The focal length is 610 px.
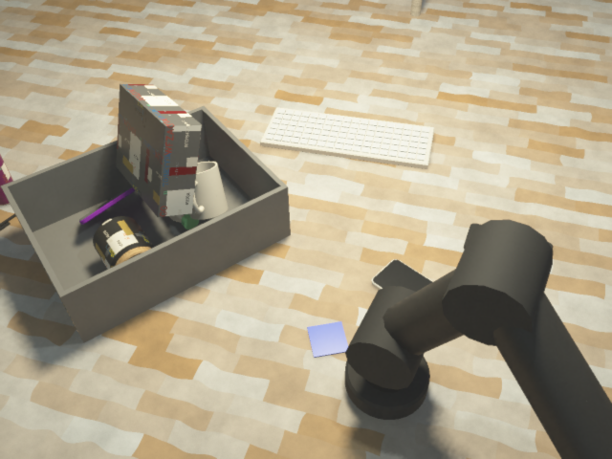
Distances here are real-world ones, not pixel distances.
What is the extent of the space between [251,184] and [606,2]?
4.107 ft

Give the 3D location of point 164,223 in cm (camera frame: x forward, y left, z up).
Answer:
(115.0, 26.7, 1.2)

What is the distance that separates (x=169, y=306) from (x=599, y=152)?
925 mm

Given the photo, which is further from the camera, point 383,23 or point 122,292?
point 383,23

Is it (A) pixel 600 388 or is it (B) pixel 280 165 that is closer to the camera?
(A) pixel 600 388

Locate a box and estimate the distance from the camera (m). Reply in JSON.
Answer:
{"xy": [158, 148], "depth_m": 0.949}

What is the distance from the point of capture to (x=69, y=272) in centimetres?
107.1

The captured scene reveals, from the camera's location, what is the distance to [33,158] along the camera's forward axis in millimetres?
1298

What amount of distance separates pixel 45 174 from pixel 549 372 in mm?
887

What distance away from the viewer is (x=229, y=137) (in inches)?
45.12

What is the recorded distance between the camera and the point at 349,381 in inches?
34.49

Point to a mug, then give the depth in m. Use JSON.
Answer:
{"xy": [208, 192], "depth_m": 1.057}

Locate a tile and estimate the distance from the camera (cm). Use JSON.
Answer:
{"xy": [327, 338], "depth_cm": 96.4}

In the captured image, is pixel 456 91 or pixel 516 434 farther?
pixel 456 91

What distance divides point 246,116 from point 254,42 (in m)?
0.331

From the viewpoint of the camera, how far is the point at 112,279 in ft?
3.035

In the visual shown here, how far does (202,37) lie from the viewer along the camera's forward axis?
164.1 cm

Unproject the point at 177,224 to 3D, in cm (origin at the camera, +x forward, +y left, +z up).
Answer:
(114.8, 24.3, 1.0)

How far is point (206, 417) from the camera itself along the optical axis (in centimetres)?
87.8

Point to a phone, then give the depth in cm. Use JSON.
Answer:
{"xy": [106, 205], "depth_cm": 109.5}

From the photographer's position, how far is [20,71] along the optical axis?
1542mm
